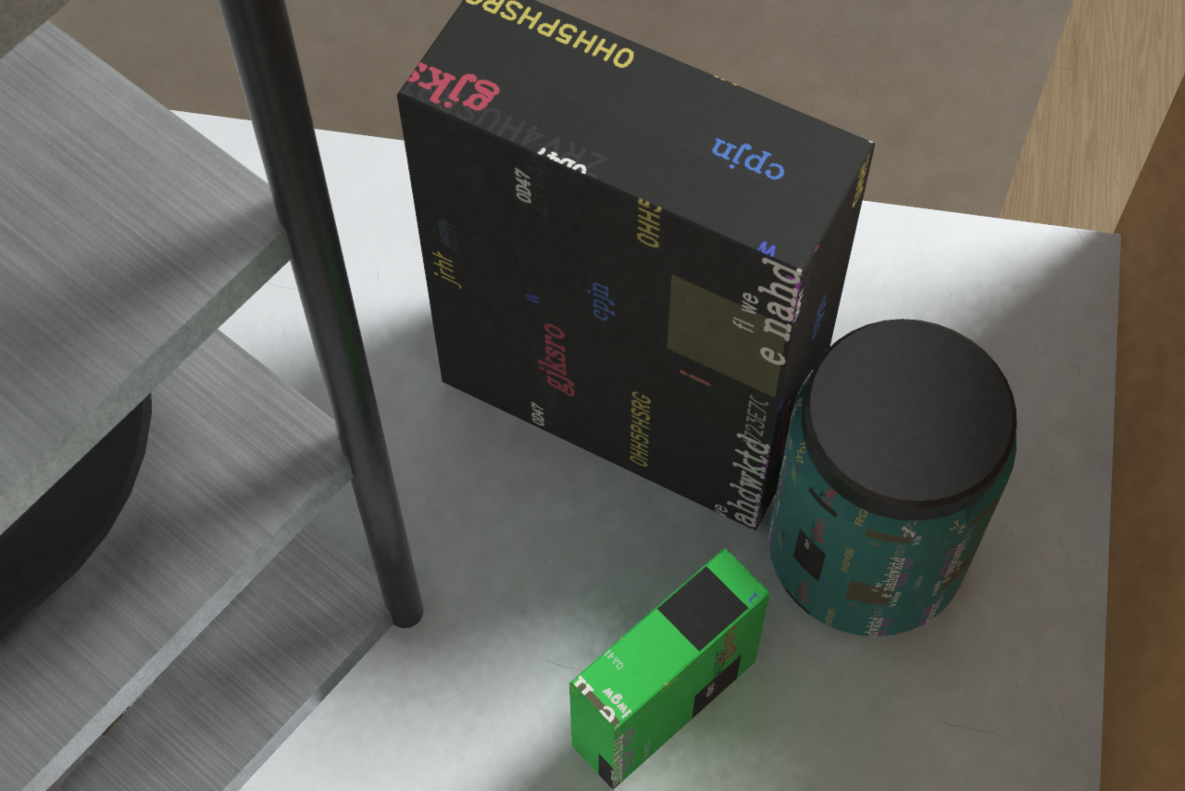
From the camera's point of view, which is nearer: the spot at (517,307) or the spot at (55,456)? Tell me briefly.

The spot at (55,456) is closer.

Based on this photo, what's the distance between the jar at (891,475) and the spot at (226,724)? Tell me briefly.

About 0.283 metres.

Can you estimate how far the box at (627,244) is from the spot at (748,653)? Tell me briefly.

About 0.192 metres.

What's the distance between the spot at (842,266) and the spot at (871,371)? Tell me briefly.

The distance is about 0.040 metres.

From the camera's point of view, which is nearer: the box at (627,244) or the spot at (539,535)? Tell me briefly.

The closer one is the box at (627,244).

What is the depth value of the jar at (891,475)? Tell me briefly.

I'd say 0.682 metres.

